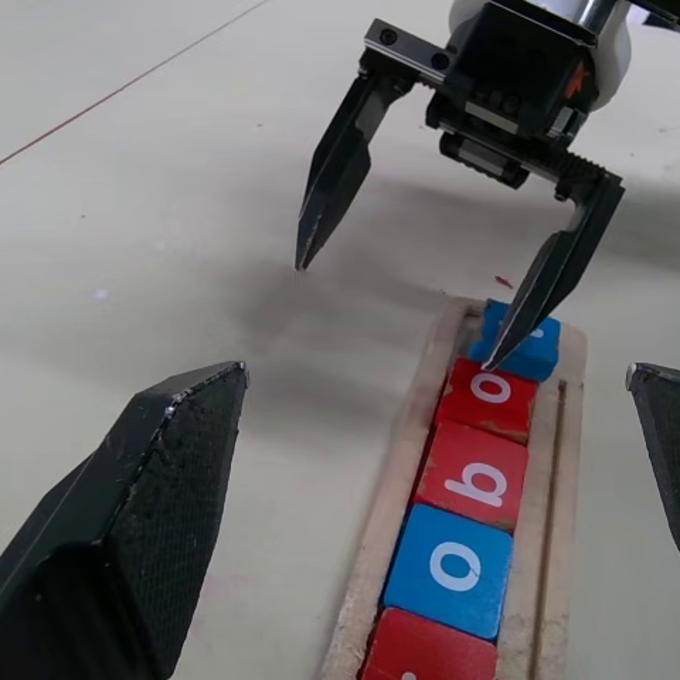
[request] Width of the blue block at (x=452, y=560) please. [centimetres] Just the number.
[reply] 2.9
[request] What's the camera depth reading for the red block at (x=411, y=648) (centimetres)? Just the number.
[reply] 12.9
[request] How far would I have to move to get from the red block at (x=411, y=648) to the blue block at (x=452, y=560) in a straight line (centimetres)? Just the number.
[reply] 2.5
